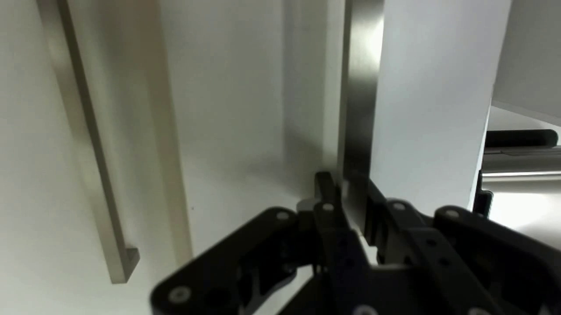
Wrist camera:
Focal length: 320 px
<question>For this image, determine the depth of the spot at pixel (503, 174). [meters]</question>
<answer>0.763 m.</answer>
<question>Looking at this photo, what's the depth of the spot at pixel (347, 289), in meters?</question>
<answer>About 0.076 m.</answer>
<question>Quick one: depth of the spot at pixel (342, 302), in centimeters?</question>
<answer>Roughly 7.2 cm from the viewpoint.</answer>
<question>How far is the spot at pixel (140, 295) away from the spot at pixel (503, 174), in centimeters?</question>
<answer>approx 80.7 cm</answer>
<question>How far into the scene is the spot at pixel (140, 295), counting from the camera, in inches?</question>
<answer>Looks like 12.3 in.</answer>
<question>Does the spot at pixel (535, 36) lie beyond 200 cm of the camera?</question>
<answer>no</answer>
